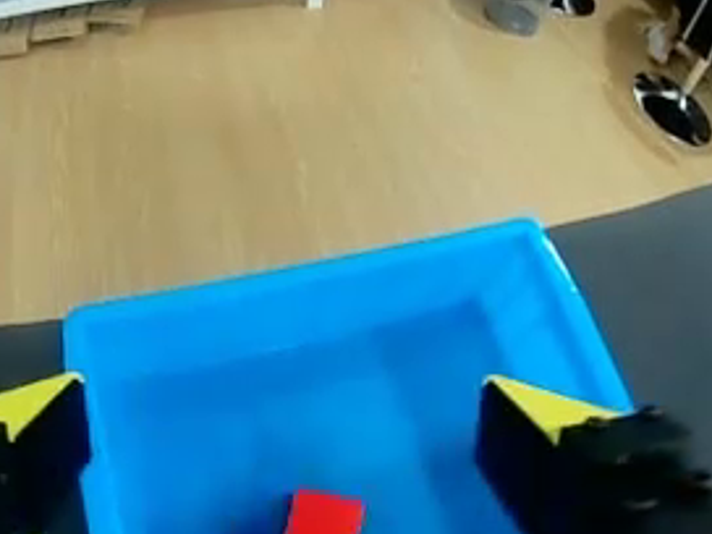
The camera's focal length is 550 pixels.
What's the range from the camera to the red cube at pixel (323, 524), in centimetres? 21.5
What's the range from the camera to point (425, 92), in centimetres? 149.7
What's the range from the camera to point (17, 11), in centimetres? 122.0
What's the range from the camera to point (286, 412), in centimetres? 26.6
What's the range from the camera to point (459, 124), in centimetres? 145.8
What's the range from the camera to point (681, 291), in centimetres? 35.7
